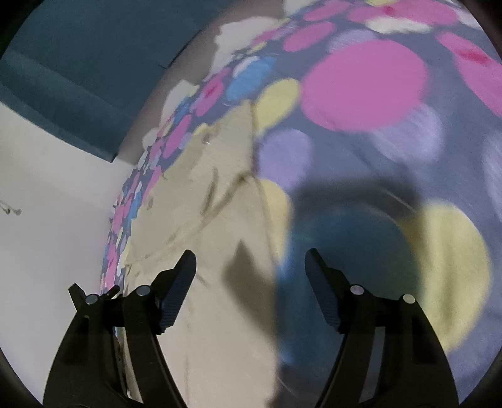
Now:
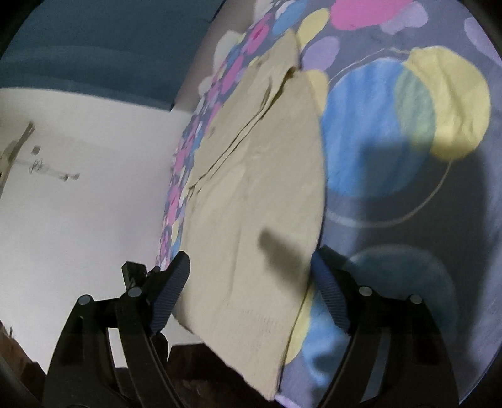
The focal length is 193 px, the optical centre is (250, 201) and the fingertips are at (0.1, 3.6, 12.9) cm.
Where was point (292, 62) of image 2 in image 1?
[245, 161]
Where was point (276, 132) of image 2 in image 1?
[221, 261]
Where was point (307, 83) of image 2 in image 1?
[262, 203]
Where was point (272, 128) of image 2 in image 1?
[216, 250]
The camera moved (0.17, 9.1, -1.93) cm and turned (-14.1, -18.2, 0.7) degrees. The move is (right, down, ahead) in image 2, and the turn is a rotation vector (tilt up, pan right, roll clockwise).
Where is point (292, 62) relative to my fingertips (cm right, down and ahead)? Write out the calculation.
In image 1: (245, 161)
Lens distortion: too large to triangulate
Estimated depth ≈ 21.4 cm
Right of the camera ≈ 5.9 cm
Down from the camera ≈ -19.4 cm
Offset = (right, down, depth) − fingertips = (5.9, -19.4, 21.4) − (0.1, 3.6, 12.9) = (5.8, -23.0, 8.5) cm
Between the fingers? no
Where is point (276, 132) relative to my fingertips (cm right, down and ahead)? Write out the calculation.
In image 1: (221, 261)
Lens distortion: too large to triangulate
Estimated depth ≈ 21.0 cm
Right of the camera ≈ 3.0 cm
Down from the camera ≈ -7.9 cm
Offset = (right, down, depth) − fingertips = (3.0, -7.9, 21.0) − (0.1, 3.6, 12.9) = (2.9, -11.5, 8.1) cm
Between the fingers? no
